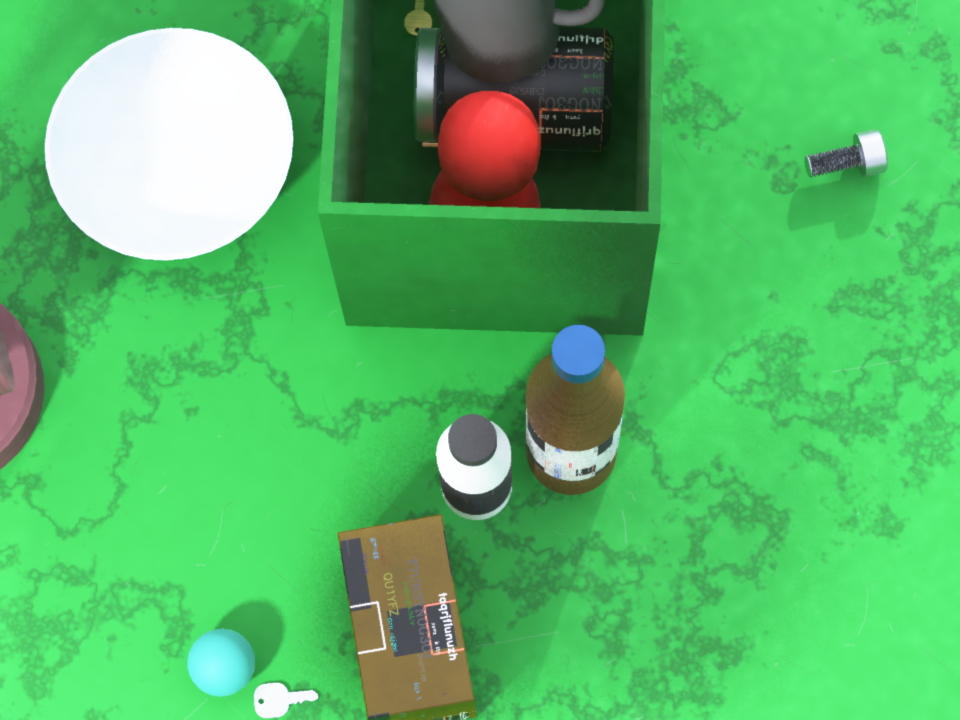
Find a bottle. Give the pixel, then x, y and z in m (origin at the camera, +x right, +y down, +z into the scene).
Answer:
(475, 467), at (-0.003, 0.066, 1.444)

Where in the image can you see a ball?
(221,662)

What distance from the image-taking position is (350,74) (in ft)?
4.837

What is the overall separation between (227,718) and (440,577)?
175mm

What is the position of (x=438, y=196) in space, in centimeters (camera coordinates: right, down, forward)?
(-2.7, -10.7, 153.6)

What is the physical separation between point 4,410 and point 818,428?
535 millimetres

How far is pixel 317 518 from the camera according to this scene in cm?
154.7

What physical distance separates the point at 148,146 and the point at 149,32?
78 millimetres

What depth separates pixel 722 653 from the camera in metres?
1.516

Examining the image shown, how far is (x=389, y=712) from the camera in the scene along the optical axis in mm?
1435

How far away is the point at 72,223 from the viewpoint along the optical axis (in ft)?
5.279

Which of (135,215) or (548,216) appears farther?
(135,215)

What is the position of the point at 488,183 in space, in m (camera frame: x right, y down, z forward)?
(0.005, -0.110, 1.472)

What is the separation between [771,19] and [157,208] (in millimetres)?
446

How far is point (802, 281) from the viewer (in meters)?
1.587

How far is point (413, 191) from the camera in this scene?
160.8 centimetres

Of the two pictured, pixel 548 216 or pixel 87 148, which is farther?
pixel 87 148

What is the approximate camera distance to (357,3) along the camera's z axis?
150.7 cm

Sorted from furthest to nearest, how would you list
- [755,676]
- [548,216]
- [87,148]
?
[87,148], [755,676], [548,216]
